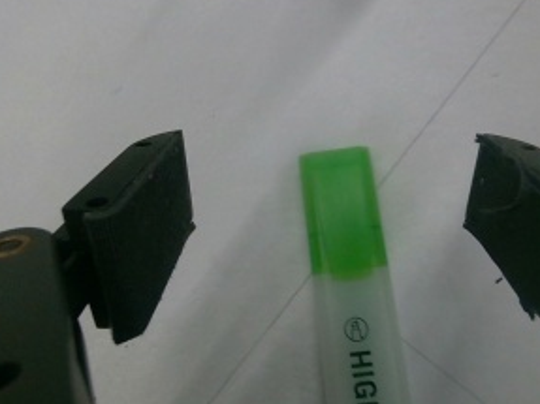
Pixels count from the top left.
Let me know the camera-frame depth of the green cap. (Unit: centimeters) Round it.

13

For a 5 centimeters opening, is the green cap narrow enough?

Yep

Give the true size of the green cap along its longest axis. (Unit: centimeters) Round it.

4

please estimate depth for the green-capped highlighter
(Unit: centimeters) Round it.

12

